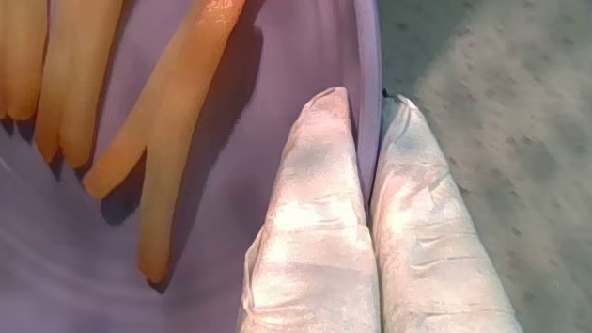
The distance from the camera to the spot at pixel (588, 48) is 6.9 in.
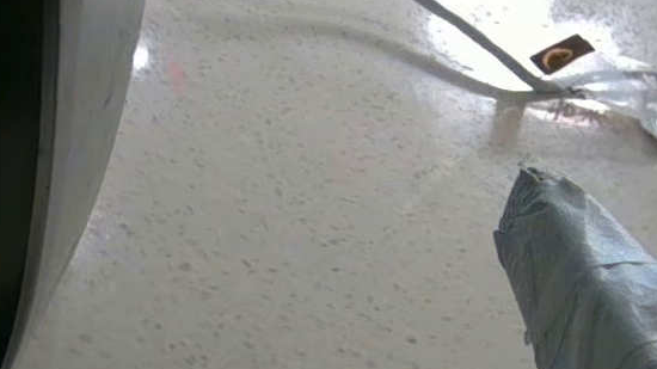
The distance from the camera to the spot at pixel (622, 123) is 18.5 in.
